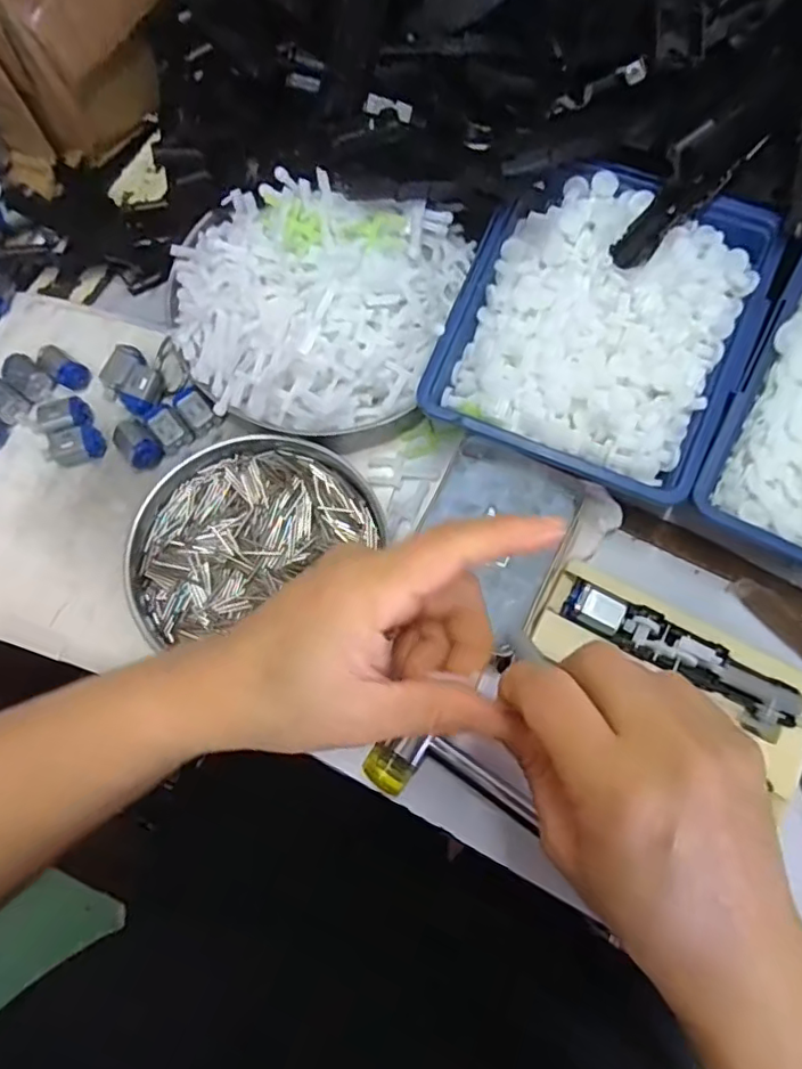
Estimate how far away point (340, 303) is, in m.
0.333
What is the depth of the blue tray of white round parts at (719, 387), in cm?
33.9
